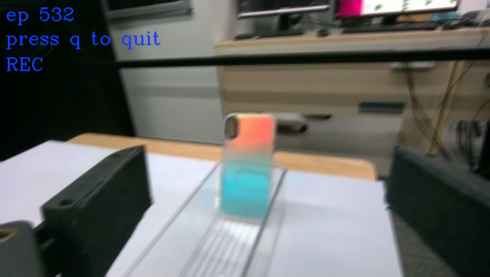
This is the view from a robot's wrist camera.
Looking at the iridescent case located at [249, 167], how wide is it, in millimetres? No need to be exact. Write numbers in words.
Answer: seventy millimetres
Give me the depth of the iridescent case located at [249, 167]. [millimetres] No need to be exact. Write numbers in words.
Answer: three hundred forty-three millimetres
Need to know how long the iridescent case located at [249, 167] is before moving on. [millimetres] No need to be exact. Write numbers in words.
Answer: one hundred forty-three millimetres
